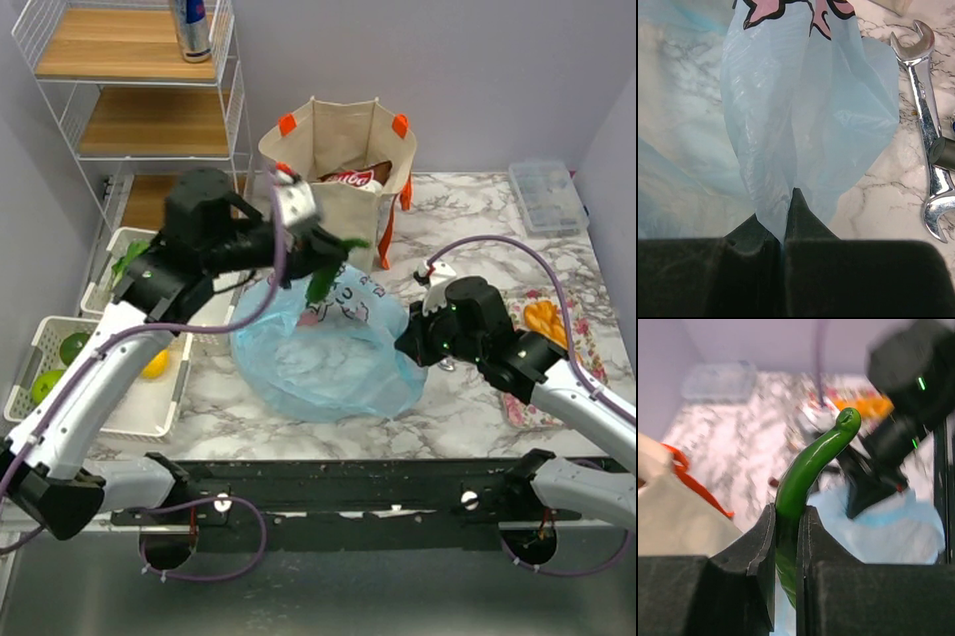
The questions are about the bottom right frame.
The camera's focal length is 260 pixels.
[request] Tell me the distance from the viewpoint to the curved green cucumber at (815, 461).
[reply] Roughly 11.1 centimetres from the viewpoint.
[request] In three-dimensional space, how far apart are the curved green cucumber at (815, 461) and the surface at (678, 487)?
[reply] Best guess: 29.9 centimetres.
[request] What's the camera's distance to the surface at (822, 465)?
[reply] 11.2 centimetres.
[request] I'm wondering how far the surface at (891, 499) is from the surface at (845, 573).
[reply] Roughly 34.8 centimetres.
